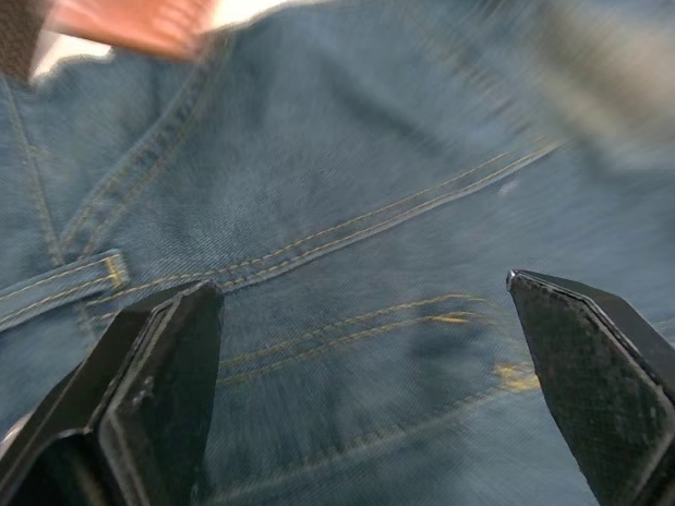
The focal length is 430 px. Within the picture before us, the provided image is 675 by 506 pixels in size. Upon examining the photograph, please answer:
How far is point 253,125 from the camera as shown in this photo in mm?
190

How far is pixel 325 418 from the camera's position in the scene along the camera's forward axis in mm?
133

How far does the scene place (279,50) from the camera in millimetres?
208

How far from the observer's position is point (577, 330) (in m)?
0.075

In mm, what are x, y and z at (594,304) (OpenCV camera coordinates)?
(45, 9, 74)

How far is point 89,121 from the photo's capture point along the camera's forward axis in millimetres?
202

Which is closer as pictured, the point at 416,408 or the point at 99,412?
the point at 99,412

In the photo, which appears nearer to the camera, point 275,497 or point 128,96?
point 275,497

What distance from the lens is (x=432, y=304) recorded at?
154 millimetres

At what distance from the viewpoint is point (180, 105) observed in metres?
0.197

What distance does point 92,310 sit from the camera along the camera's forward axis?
0.152 metres

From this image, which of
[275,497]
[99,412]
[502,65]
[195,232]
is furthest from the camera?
[502,65]

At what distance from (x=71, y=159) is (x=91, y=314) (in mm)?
84

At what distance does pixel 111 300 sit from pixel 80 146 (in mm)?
87

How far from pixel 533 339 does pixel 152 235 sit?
136mm

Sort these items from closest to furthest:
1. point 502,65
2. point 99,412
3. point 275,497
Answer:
point 99,412 < point 275,497 < point 502,65

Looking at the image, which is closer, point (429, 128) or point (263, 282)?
point (263, 282)

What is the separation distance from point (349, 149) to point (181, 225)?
7.9 centimetres

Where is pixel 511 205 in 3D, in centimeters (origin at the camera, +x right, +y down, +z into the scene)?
(7.5, -2.0, 18.4)

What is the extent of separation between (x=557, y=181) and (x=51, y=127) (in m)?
0.237

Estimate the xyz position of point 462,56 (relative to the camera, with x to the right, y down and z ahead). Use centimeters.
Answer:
(6.8, -10.7, 23.1)

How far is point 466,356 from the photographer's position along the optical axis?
0.475ft
